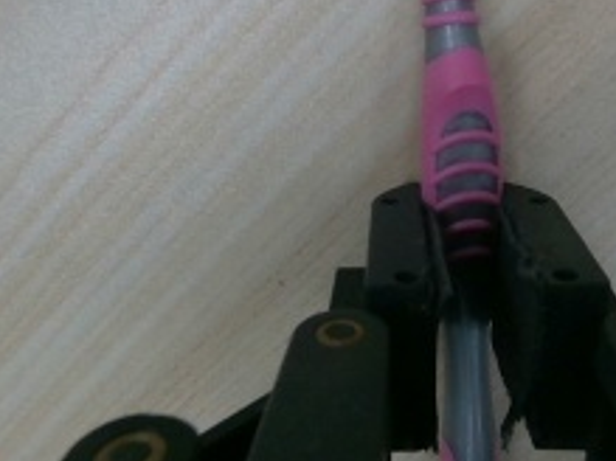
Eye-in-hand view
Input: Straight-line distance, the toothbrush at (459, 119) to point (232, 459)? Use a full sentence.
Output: The distance separating the toothbrush at (459, 119) and point (232, 459) is roughly 0.049 m.
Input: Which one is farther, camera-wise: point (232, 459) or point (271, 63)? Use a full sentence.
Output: Comparing how far point (232, 459) and point (271, 63) are from the camera, the farther is point (271, 63).
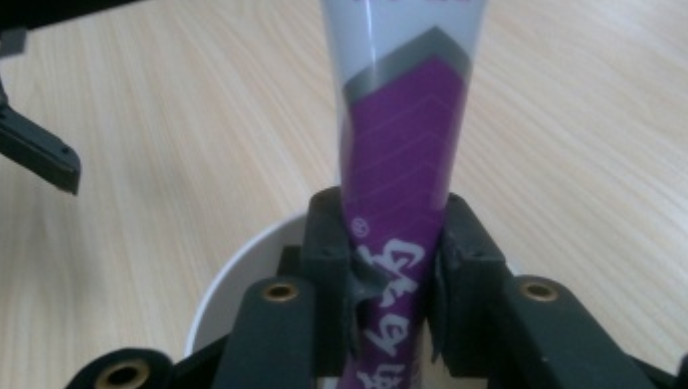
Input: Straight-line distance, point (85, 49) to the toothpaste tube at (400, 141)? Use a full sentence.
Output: The distance separating point (85, 49) and the toothpaste tube at (400, 141) is roughly 0.385 m.
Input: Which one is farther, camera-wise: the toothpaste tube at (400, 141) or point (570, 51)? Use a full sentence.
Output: Comparing how far the toothpaste tube at (400, 141) and point (570, 51) are from the camera, the farther is point (570, 51).
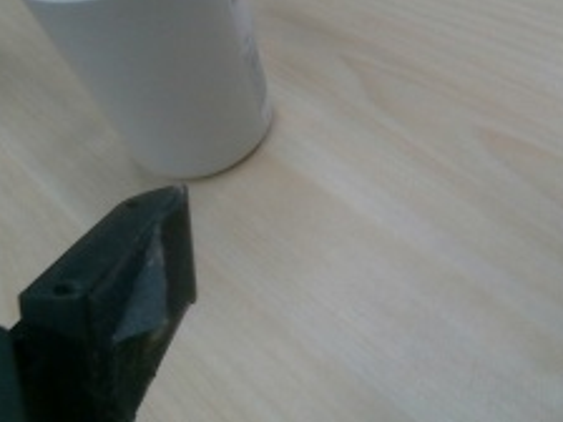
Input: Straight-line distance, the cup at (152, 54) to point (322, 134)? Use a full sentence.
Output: The distance separating the cup at (152, 54) and point (322, 134) is roughly 0.089 m.
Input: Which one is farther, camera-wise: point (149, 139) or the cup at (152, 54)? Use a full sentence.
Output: Comparing how far point (149, 139) and the cup at (152, 54) are from the camera, the farther is point (149, 139).
